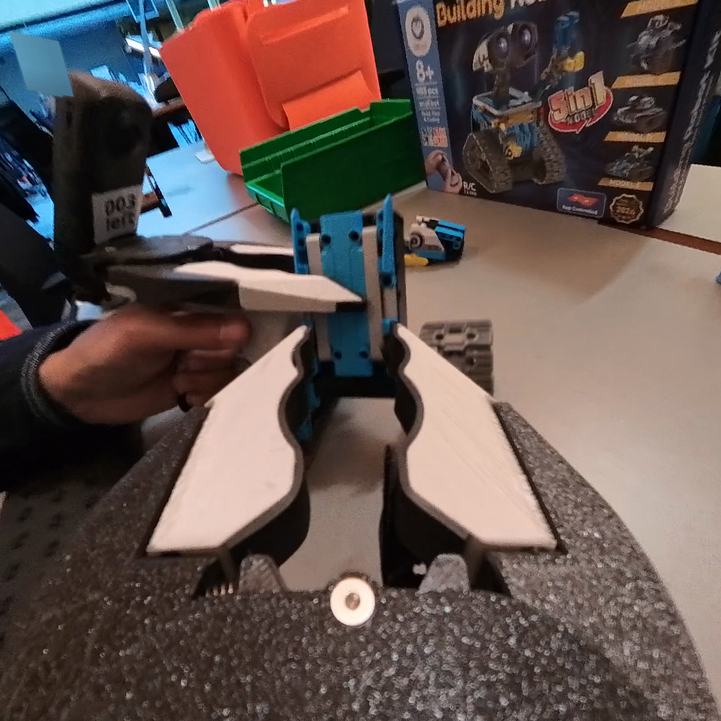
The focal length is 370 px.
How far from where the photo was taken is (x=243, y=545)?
6.3cm

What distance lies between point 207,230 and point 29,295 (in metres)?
0.642

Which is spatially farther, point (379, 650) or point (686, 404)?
point (686, 404)

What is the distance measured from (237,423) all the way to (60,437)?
250 mm

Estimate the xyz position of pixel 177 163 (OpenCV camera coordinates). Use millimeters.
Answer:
(-652, -701, 1320)

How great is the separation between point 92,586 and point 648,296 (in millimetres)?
382

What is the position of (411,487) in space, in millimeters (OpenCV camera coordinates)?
(10, 25, 72)

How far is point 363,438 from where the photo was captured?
26.2 centimetres

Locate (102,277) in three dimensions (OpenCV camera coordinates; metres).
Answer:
(-0.145, -0.047, 0.207)

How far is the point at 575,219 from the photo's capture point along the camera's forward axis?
1.379 ft

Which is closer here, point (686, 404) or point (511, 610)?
point (511, 610)

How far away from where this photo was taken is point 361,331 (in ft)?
0.649

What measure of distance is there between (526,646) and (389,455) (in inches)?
7.88

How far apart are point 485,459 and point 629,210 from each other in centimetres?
42.1

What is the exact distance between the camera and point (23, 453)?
0.838 feet

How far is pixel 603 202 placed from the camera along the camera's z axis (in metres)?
0.389

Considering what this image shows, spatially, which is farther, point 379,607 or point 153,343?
point 153,343

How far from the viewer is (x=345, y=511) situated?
224 mm

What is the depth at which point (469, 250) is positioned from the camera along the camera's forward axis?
1.392ft

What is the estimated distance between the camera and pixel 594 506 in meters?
0.068

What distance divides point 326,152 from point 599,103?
32.0 cm
